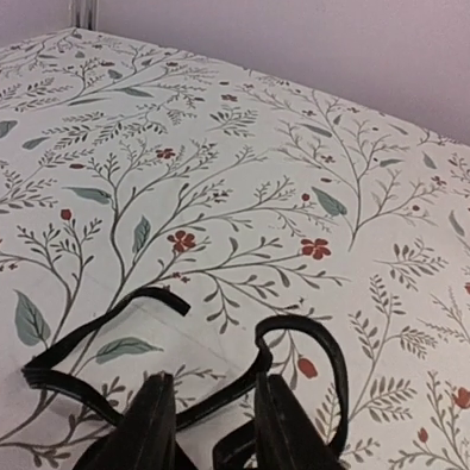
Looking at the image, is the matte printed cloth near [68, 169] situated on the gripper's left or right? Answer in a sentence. Horizontally, the matte printed cloth near [68, 169] is offset from the gripper to the left.
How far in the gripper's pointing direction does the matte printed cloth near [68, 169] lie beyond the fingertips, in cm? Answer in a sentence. The forward distance from the fingertips along the approach axis to the matte printed cloth near [68, 169] is 17.4 cm.
